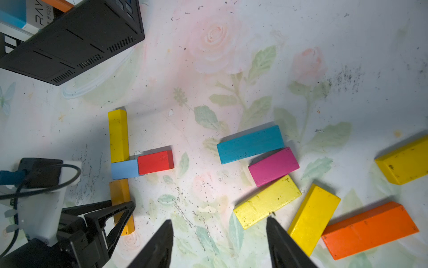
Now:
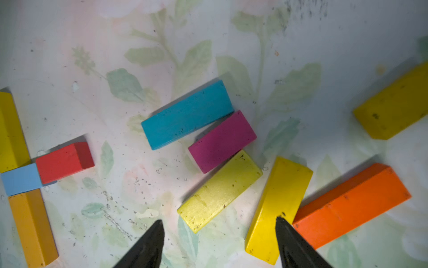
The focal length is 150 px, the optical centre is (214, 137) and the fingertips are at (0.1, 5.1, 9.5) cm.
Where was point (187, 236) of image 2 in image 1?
[235, 232]
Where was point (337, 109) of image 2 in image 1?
[362, 157]
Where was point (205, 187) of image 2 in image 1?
[257, 197]
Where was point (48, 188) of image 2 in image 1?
[137, 178]
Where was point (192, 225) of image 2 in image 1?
[243, 223]
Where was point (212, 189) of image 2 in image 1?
[262, 198]
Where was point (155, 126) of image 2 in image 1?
[226, 148]
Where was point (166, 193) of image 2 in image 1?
[223, 196]
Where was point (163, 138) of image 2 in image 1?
[230, 157]
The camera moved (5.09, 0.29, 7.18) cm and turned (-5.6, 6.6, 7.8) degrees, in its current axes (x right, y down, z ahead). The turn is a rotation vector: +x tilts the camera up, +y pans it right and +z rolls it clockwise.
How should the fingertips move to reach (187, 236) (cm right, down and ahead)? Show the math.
In image 1: (235, 232)
Lens distortion: small
Corrected for the turn = (235, 232) rotated by (5.6, -6.6, -7.8) degrees = (228, 209)
Parallax in x = 228 − 187 = 41 px
Pixels from centre = 228 − 214 = 14 px
Depth = (focal length × move right − pixels from centre × move ahead) ÷ parallax = (150 × 5.09 − 14 × 7.18) ÷ 41 = (763.5 − 100.52) ÷ 41 = 662.98 ÷ 41 = 16.2 cm
Right of the camera ≈ -3.0 cm
Down from the camera ≈ 9.9 cm
From the fingertips = (right, down, depth) − fingertips = (-3.0, 9.9, 16.2) − (0.1, 5.1, 9.5) = (-3.1, 4.8, 6.7) cm
If I closed now, would that point be between the fingertips? no
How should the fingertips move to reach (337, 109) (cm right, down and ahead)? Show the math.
In image 1: (362, 157)
Lens distortion: small, but non-square pixels can throw off triangulation
Depth by eye ≈ 13.4 cm
Right of the camera ≈ 10.9 cm
Down from the camera ≈ -2.3 cm
From the fingertips = (right, down, depth) − fingertips = (10.9, -2.3, 13.4) − (0.1, 5.1, 9.5) = (10.8, -7.4, 3.9) cm
If I closed now, would that point be between the fingertips? no
